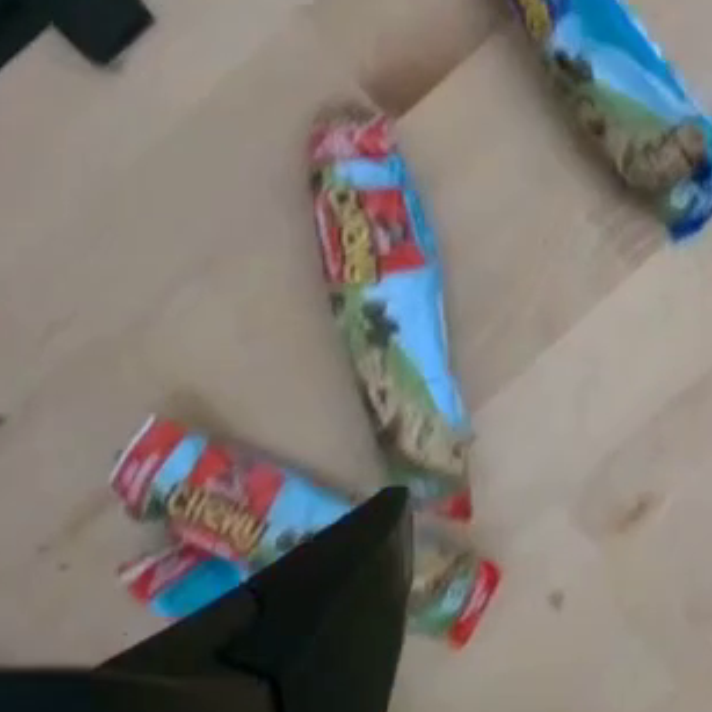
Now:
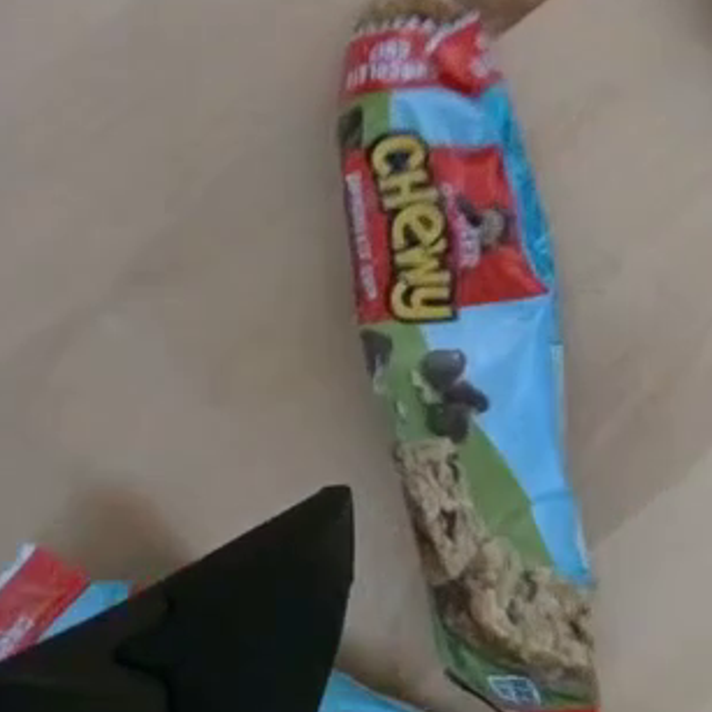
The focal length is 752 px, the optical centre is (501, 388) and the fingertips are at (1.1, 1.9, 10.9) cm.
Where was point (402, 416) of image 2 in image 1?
[353, 337]
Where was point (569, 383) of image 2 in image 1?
[448, 314]
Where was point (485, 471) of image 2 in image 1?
[400, 366]
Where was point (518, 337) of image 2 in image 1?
[415, 291]
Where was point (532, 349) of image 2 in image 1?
[423, 297]
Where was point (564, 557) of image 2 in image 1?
[449, 414]
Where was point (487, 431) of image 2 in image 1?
[399, 343]
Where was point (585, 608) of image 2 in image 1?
[464, 443]
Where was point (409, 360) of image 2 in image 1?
[355, 306]
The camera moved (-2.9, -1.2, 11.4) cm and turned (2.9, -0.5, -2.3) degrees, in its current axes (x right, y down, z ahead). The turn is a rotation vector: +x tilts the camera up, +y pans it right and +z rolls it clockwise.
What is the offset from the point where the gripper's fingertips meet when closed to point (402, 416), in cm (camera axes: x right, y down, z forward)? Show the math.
Same point in image 1: (353, 337)
Lens distortion: small
With the camera's turn undone = (353, 337) rotated by (-2.9, 0.5, 2.3) degrees = (362, 369)
Parallax in y = 369 - 416 = -47 px
Pixels from centre = 369 - 388 = -19 px
Depth = (focal length × move down - pixels from centre × move ahead) / parallax = (752 × (-1.2) - (-19) × 11.4) / (-47) = (-902.4 - (-216.6)) / (-47) = -685.8 / (-47) = 14.6 cm
Right of the camera = (x - centre x) × depth / focal length = (402 - 501) × 14.6 / 752 = -1.9 cm
Down from the camera = (y - centre y) × depth / focal length = (416 - 388) × 14.6 / 752 = 0.5 cm
Offset = (right, down, depth) - fingertips = (-1.9, 0.5, 14.6) - (1.1, 1.9, 10.9) = (-3.0, -1.4, 3.7) cm
Would the fingertips close on that exact spot? no
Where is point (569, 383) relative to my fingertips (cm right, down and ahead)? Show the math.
Same point in image 1: (448, 314)
Lens distortion: small
With the camera's turn undone = (448, 314) rotated by (-2.9, 0.5, 2.3) degrees = (457, 350)
Parallax in x = 457 - 569 = -112 px
Pixels from centre = 457 - 501 = -44 px
Depth = (focal length × move right - pixels from centre × move ahead) / parallax = (752 × (-2.9) - (-44) × 11.4) / (-112) = (-2180.8 - (-501.6)) / (-112) = -1679.2 / (-112) = 15.0 cm
Right of the camera = (x - centre x) × depth / focal length = (569 - 501) × 15.0 / 752 = 1.4 cm
Down from the camera = (y - centre y) × depth / focal length = (383 - 388) × 15.0 / 752 = -0.1 cm
Offset = (right, down, depth) - fingertips = (1.4, -0.1, 15.0) - (1.1, 1.9, 10.9) = (0.3, -2.0, 4.1) cm
Would the fingertips close on that exact spot? no
